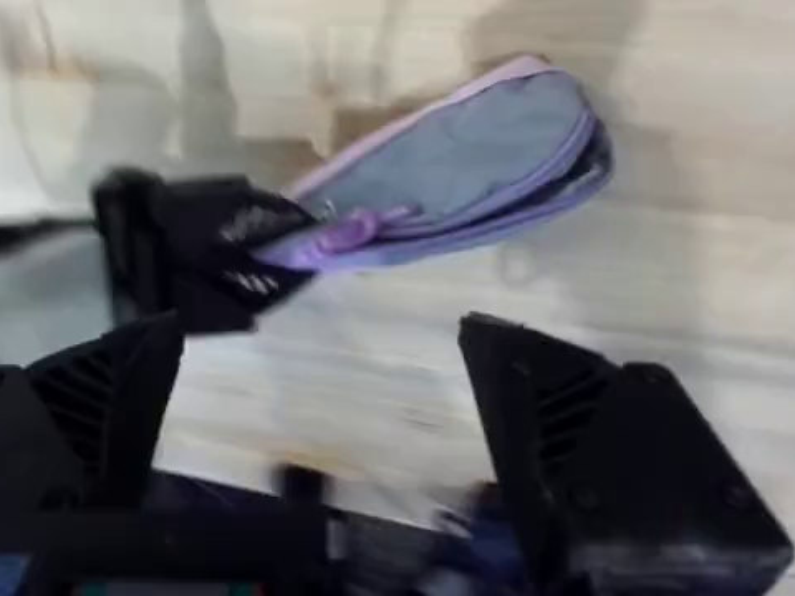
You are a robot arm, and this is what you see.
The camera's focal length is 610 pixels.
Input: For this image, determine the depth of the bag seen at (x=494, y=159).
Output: Around 0.306 meters
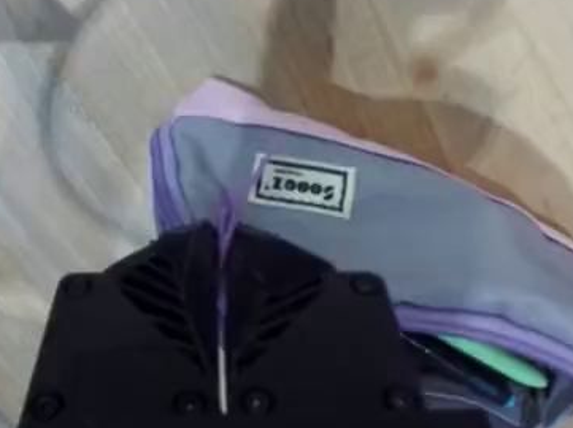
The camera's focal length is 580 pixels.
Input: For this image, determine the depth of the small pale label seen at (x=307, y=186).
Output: Around 0.222 meters
